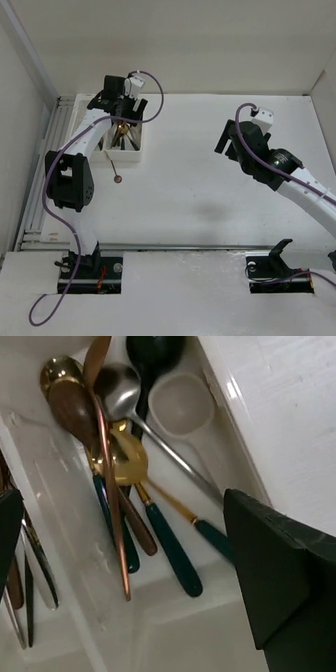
Estimate how much forward motion is left before the fingertips come level with the spoons near (116, 453). Measure in millimeters. Roughly is fine. Use a full sentence. The remaining forward travel before the fingers are even with the spoons near (116, 453) is 98 mm.
How much left-right adjustment before the fingers are lined up with the spoons near (116, 453), in millimeters? Roughly is fine. Use a full sentence. Measured left/right from the fingertips, the spoons near (116, 453) sit 8 mm left.
